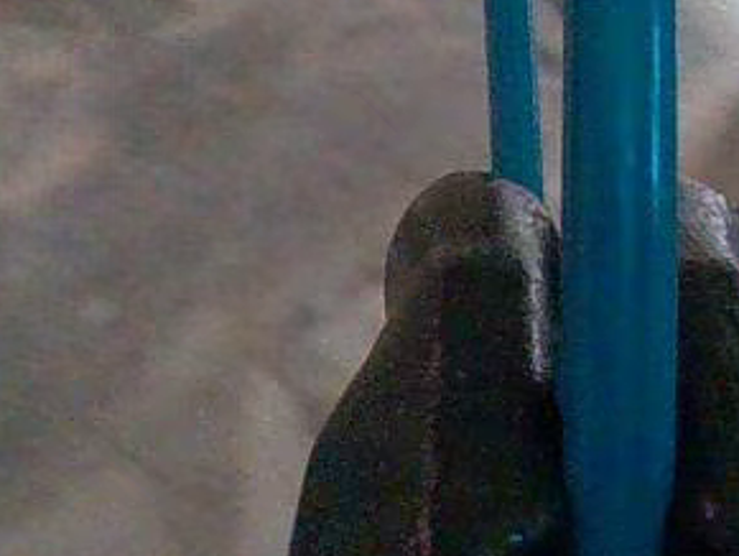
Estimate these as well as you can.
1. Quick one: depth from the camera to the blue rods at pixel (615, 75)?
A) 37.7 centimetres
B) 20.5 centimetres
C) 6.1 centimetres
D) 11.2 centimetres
C
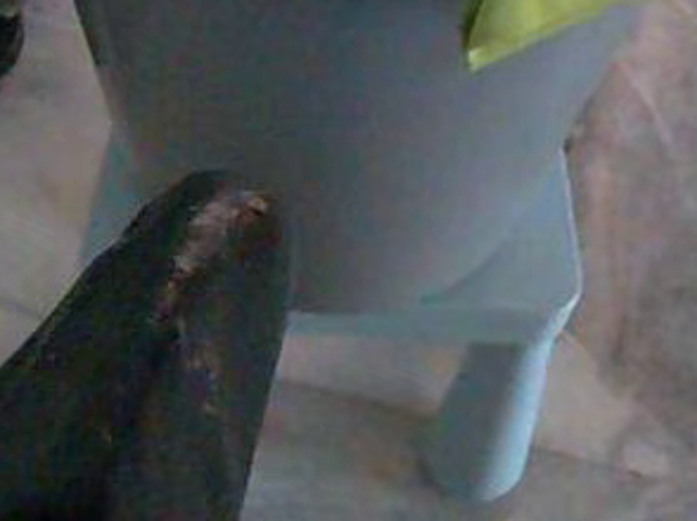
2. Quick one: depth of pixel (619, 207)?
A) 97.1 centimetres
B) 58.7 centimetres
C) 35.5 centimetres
A
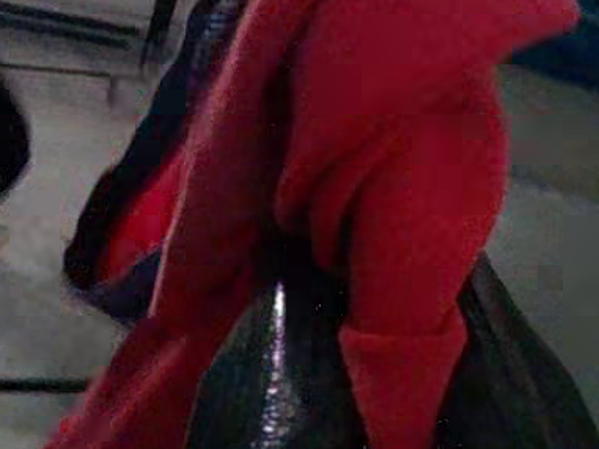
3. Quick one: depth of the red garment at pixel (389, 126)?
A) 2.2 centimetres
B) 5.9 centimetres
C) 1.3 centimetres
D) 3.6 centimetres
B
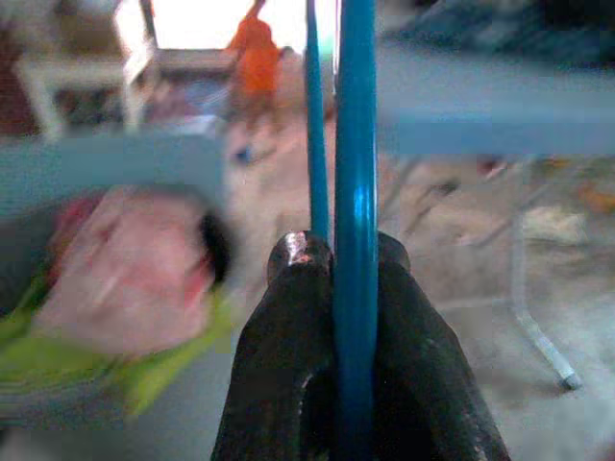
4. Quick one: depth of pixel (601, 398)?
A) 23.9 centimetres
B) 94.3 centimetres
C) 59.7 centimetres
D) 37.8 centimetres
B
